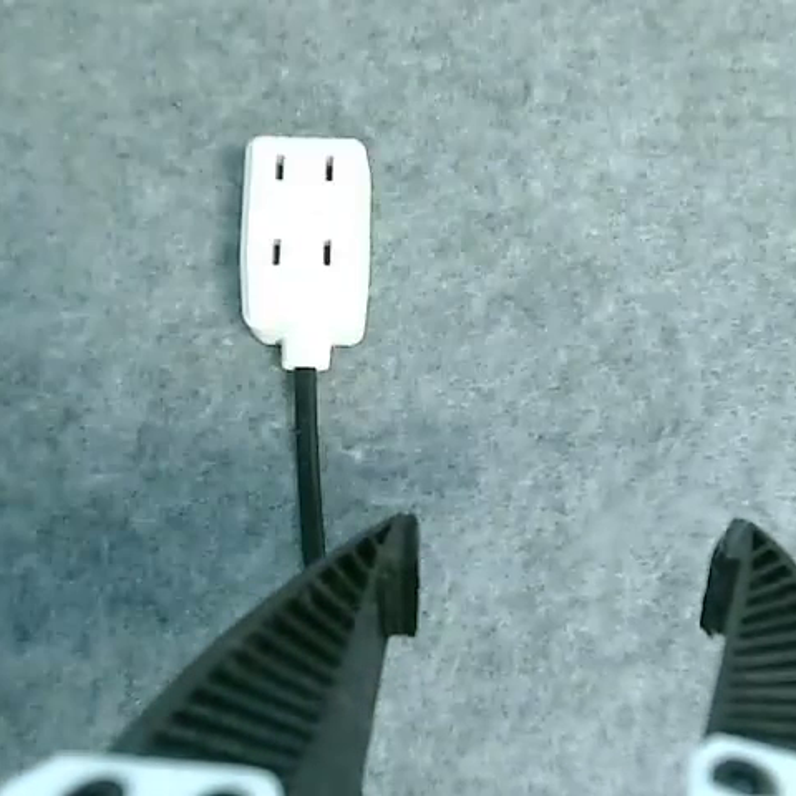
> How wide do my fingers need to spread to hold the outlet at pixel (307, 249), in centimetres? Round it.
Just about 3 centimetres.
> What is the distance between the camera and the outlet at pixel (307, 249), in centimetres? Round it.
Close to 18 centimetres.
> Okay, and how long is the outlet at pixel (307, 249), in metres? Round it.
About 0.06 metres, I think.
